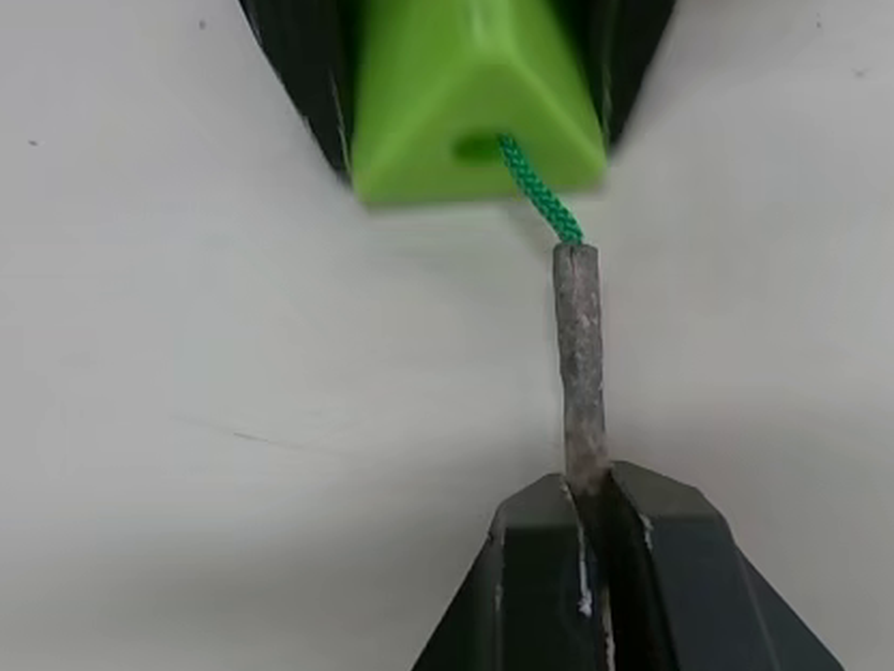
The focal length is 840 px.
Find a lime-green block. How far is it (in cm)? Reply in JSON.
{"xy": [468, 61], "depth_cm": 8.4}
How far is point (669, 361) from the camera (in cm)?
10.1
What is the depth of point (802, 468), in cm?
9.9
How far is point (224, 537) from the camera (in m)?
0.099
